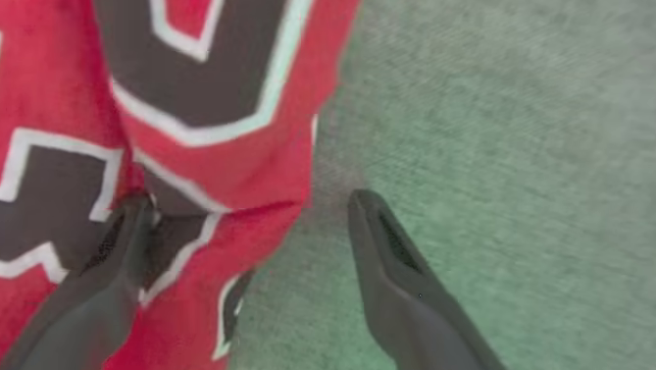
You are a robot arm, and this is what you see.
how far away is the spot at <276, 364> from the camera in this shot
That's 0.115 meters.
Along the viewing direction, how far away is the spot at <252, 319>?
That's 0.113 meters.
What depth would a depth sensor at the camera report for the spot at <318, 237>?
0.110 meters.
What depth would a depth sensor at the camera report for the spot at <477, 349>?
Depth: 0.077 meters.
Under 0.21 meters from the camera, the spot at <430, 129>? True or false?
true
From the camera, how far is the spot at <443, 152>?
The spot at <443, 152> sits about 0.108 meters away.
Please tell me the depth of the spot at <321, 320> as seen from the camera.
0.114 meters, roughly.
